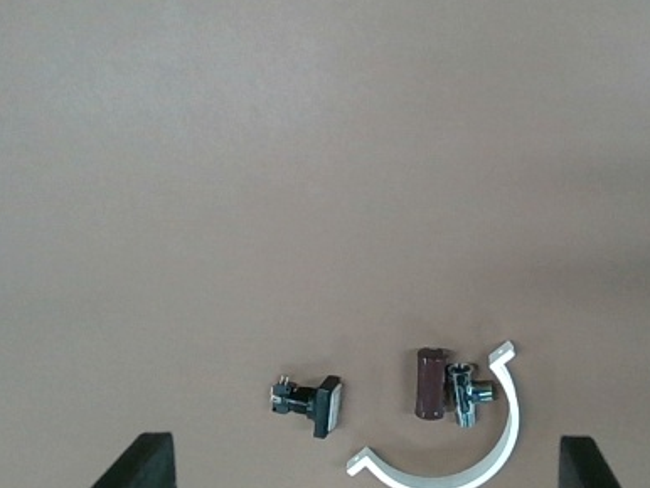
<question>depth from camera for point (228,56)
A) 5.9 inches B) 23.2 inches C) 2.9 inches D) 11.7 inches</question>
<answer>B) 23.2 inches</answer>
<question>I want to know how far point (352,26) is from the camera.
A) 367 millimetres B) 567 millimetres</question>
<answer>B) 567 millimetres</answer>
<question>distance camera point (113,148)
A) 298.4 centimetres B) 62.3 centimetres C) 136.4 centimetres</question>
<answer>B) 62.3 centimetres</answer>
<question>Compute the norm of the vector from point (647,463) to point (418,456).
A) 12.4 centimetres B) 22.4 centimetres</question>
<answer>B) 22.4 centimetres</answer>
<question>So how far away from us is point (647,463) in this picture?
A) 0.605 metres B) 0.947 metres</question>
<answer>A) 0.605 metres</answer>
